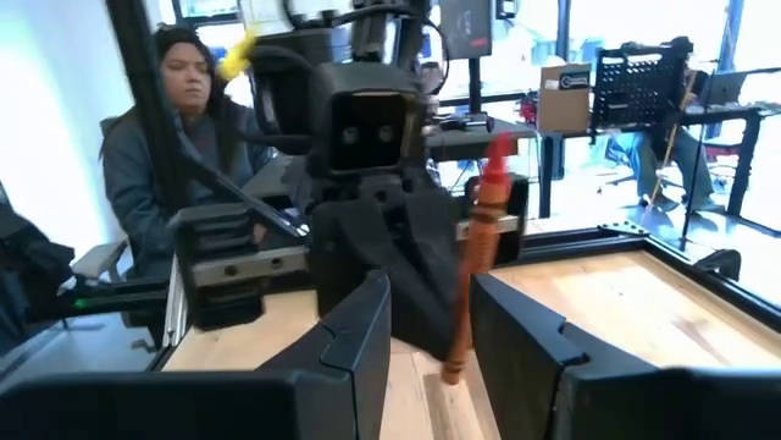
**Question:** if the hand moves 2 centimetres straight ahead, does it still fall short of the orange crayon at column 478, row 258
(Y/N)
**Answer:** N

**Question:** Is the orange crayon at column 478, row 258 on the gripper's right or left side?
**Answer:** right

